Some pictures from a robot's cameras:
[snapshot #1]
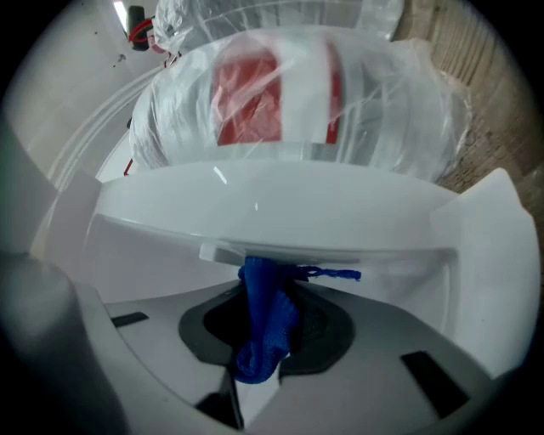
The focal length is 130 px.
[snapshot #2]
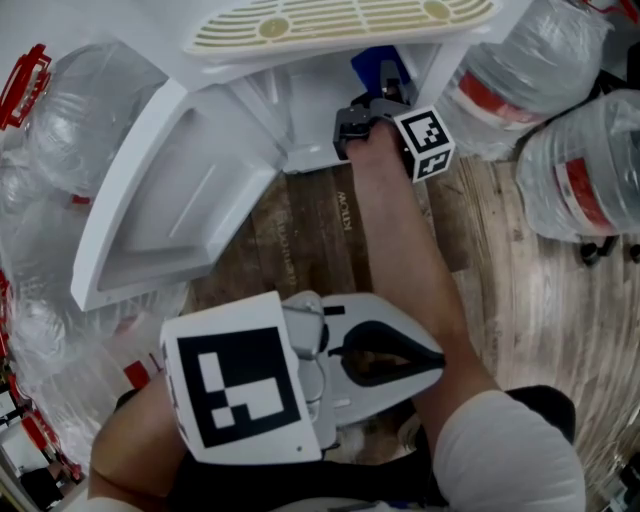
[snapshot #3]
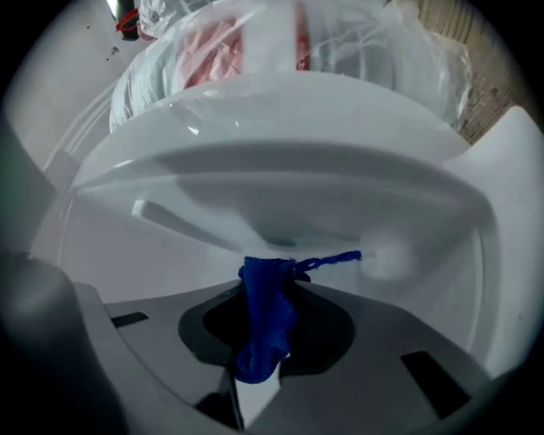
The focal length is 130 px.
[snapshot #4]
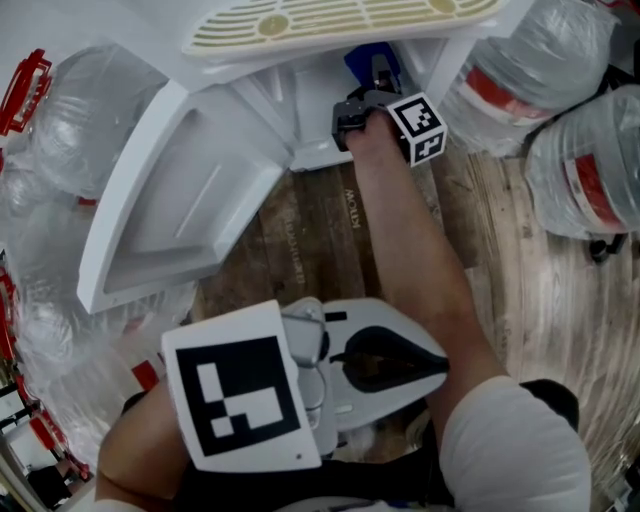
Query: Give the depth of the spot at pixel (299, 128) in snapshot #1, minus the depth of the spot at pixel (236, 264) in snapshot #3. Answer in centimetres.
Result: -8.4 centimetres
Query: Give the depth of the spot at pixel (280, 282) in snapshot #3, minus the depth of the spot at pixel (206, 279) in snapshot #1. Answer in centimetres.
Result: -10.1 centimetres
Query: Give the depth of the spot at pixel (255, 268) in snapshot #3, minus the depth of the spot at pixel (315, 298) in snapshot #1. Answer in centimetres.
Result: 2.4 centimetres
